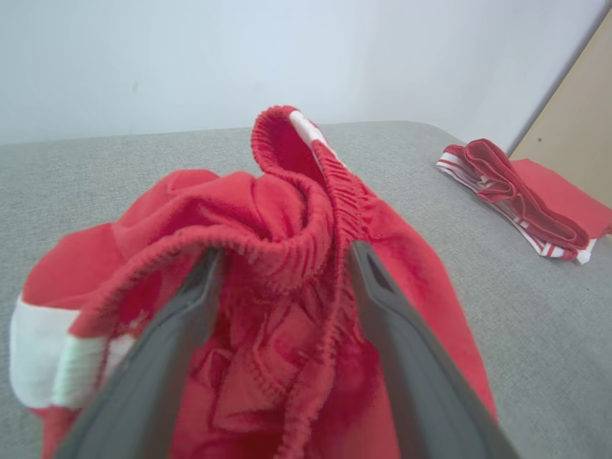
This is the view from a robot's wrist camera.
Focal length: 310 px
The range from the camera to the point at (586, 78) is 97.6 cm.
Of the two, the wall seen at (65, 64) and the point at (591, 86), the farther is the point at (591, 86).
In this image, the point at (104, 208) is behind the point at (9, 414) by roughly 9.3 cm.
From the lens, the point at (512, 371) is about 19.8 cm away.
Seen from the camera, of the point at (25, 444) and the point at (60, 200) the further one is the point at (60, 200).
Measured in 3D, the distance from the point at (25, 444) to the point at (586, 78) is 142.1 cm.
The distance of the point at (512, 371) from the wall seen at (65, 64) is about 53.9 cm.
